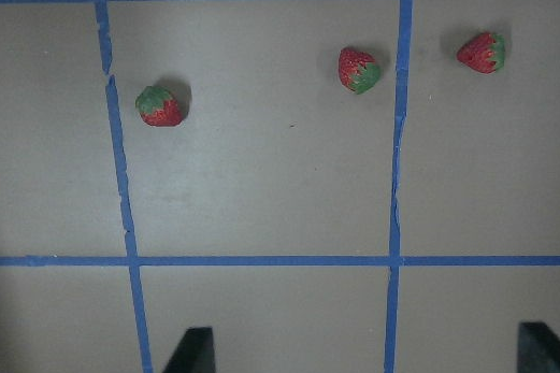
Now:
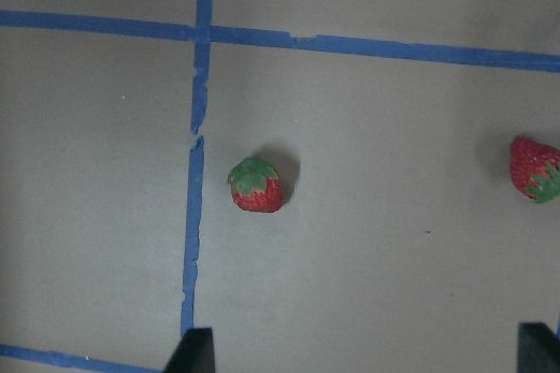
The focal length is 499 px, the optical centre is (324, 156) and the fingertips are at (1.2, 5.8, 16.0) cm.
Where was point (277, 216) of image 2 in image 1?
[179, 128]
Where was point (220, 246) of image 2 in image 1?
[142, 157]
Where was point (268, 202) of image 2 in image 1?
[167, 117]
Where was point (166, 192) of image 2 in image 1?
[92, 122]
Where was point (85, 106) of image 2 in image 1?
[17, 63]
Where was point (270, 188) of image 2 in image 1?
[167, 107]
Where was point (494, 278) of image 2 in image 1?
[343, 153]
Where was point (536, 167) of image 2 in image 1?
[351, 68]
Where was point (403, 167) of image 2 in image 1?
[267, 80]
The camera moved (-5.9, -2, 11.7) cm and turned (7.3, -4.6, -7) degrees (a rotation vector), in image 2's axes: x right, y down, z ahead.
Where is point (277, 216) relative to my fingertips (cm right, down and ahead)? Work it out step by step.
Match in image 1: (179, 128)
Lens distortion: small
Without the rotation = (179, 128) rotated by (-7.3, 4.6, 7) degrees = (222, 177)
Disparity in x = 222 − 277 = -55 px
Pixels from centre = 222 − 324 = -102 px
Depth = (focal length × move right − pixels from centre × move ahead) / disparity = (499 × (-5.9) − (-102) × 11.7) / (-55) = (-2944.1 − (-1193.4)) / (-55) = -1750.7 / (-55) = 31.8 cm
Right of the camera = (x − centre x) × depth / focal length = (277 − 324) × 31.8 / 499 = -3.0 cm
Down from the camera = (y − centre y) × depth / focal length = (216 − 156) × 31.8 / 499 = 3.8 cm
From the fingertips = (right, down, depth) − fingertips = (-3.0, 3.8, 31.8) − (1.2, 5.8, 16.0) = (-4.2, -2.0, 15.8) cm
Between the fingers? no
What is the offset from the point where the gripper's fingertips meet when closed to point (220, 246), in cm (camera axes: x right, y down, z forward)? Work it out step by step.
Match in image 1: (142, 157)
Lens distortion: small
Without the rotation = (142, 157) rotated by (-7.3, 4.6, 7) degrees = (183, 201)
Disparity in y = 201 − 246 = -45 px
Pixels from centre = 201 − 156 = 45 px
Depth = (focal length × move down − pixels from centre × move ahead) / disparity = (499 × (-2) − 45 × 11.7) / (-45) = (-998 − 526.5) / (-45) = -1524.5 / (-45) = 33.9 cm
Right of the camera = (x − centre x) × depth / focal length = (220 − 324) × 33.9 / 499 = -7.1 cm
Down from the camera = (y − centre y) × depth / focal length = (246 − 156) × 33.9 / 499 = 6.1 cm
From the fingertips = (right, down, depth) − fingertips = (-7.1, 6.1, 33.9) − (1.2, 5.8, 16.0) = (-8.3, 0.3, 17.9) cm
Between the fingers? no
